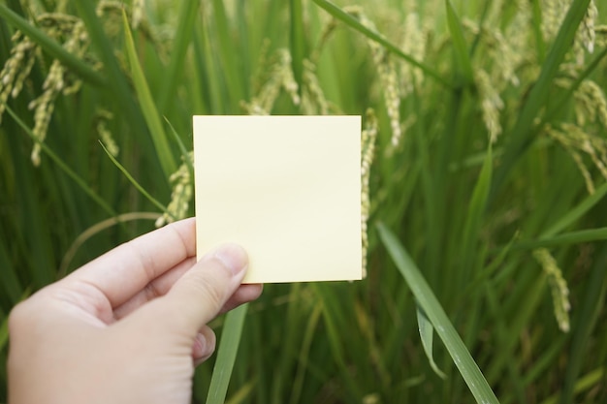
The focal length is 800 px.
i need the depth for the yellow sticky note at (281, 194)
In centimetres, please.
38.5 cm
Depth check: which is nearer the camera, the surface at (352, 167) or the surface at (149, 335)?
The surface at (149, 335)
The surface at (389, 298) — depth? In centimetres, please.
53.9 cm
